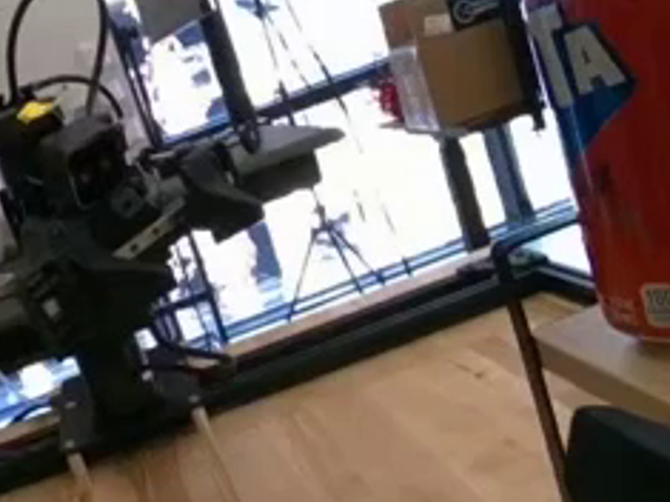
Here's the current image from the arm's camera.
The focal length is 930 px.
how much deeper in the frame is the spot at pixel x=409, y=340 than the spot at pixel x=611, y=300 50.1 centimetres
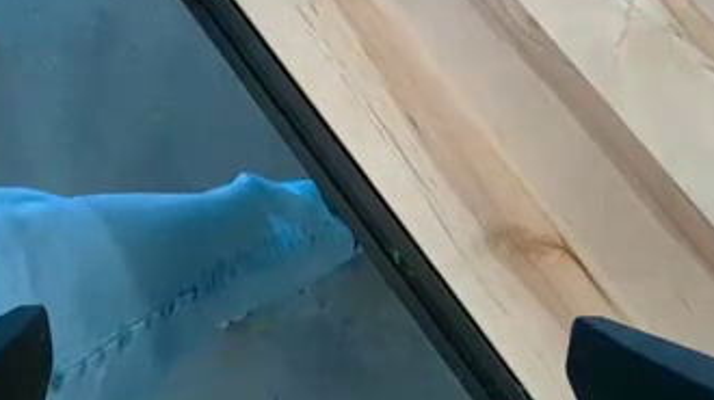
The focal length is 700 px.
how much deeper in the frame is the spot at pixel x=68, y=145 than the spot at pixel x=635, y=167 116.6 centimetres
